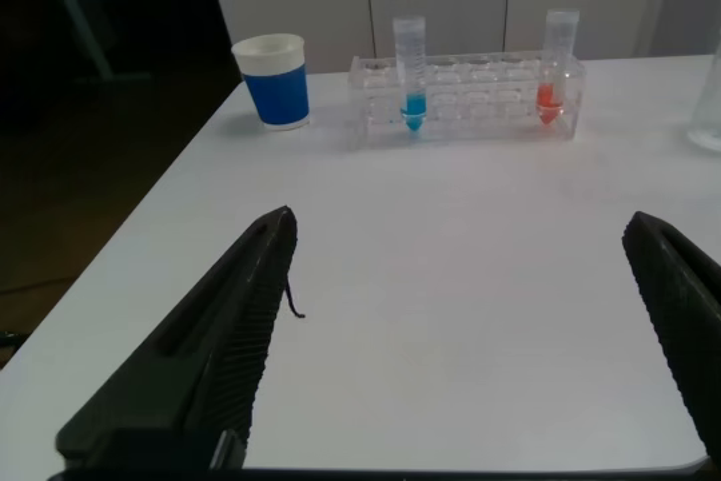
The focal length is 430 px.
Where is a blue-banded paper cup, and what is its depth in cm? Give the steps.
Position in the image: (269, 54)
Endpoints: (267, 35), (274, 129)
Span in pixels = √((274 - 267)² + (129 - 35)²) = 94 px
Physical span ≈ 10.3 cm
Distance = focal length × physical span / span in pixels = 430 × 10.3 / 94 = 47.1 cm
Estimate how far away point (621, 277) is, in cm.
30.8
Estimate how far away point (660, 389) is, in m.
0.241
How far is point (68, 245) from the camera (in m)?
1.601
